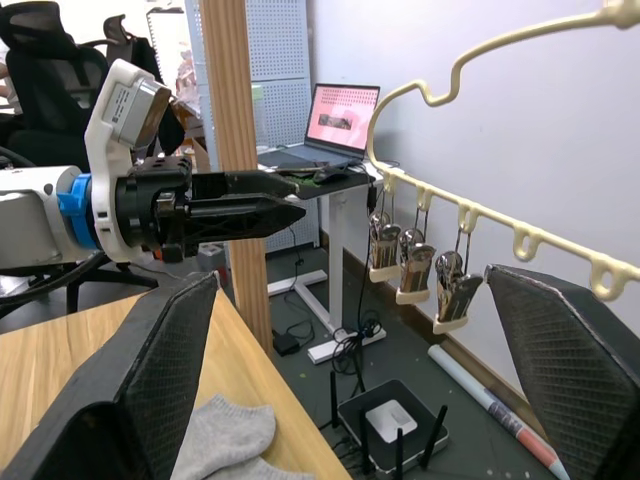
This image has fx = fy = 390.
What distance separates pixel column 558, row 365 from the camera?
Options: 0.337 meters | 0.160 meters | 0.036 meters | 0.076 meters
0.076 meters
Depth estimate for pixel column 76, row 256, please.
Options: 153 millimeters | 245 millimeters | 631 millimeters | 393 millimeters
245 millimeters
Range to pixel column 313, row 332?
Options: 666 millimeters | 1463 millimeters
1463 millimeters
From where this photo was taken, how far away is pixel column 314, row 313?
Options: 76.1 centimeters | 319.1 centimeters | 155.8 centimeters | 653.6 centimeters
155.8 centimeters
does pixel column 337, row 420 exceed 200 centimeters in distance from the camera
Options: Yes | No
No
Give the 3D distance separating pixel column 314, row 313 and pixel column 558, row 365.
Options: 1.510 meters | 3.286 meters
1.510 meters
